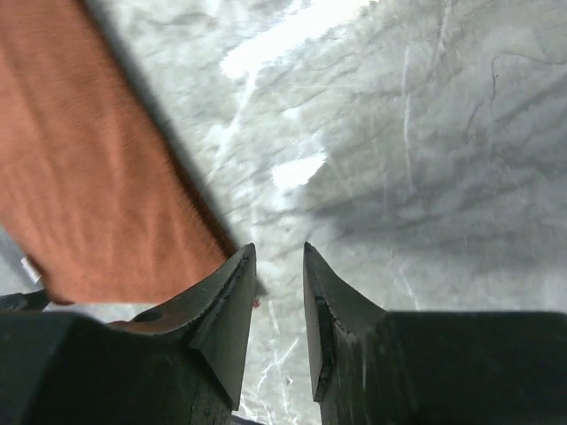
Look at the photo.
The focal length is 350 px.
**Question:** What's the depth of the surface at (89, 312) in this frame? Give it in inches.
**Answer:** ~14.8in

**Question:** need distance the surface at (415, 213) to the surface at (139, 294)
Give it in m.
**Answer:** ~0.231m

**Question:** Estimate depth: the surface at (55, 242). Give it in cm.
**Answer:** ~30.3cm

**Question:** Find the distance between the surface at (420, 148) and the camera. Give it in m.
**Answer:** ~0.120m

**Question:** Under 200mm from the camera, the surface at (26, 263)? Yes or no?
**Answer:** No

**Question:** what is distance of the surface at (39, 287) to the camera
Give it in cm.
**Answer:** ~38.9cm

